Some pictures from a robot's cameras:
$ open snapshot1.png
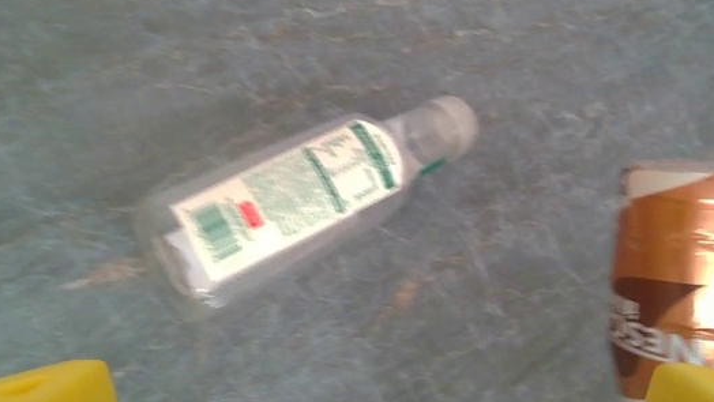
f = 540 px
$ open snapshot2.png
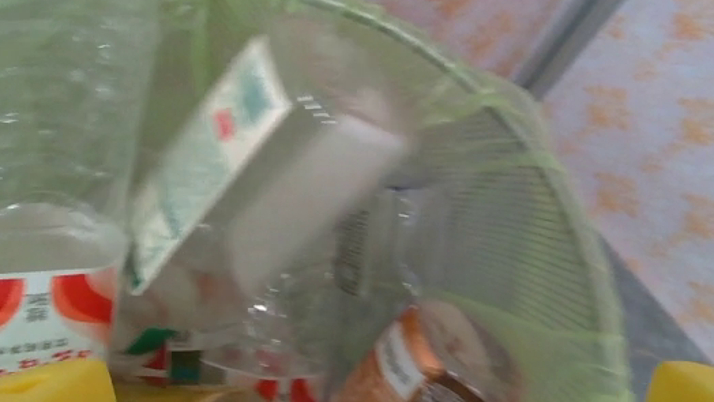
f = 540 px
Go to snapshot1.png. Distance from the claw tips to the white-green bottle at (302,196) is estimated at 16.6 centimetres.
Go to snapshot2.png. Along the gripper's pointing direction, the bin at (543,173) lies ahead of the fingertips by 13.4 centimetres.
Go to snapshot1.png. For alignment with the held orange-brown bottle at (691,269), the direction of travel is right.
